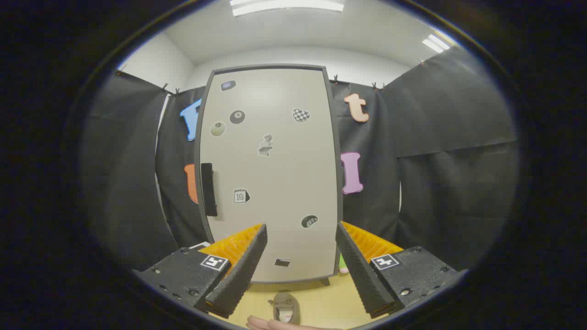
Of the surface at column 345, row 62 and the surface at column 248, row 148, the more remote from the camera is the surface at column 345, row 62.
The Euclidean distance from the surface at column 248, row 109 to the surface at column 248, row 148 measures 5.2 inches.
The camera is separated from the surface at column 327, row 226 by 15.1 inches.
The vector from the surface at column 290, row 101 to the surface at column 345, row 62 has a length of 54.0 inches.
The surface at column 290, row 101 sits 15.3 inches from the camera.
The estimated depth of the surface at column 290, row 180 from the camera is 14.9 inches.
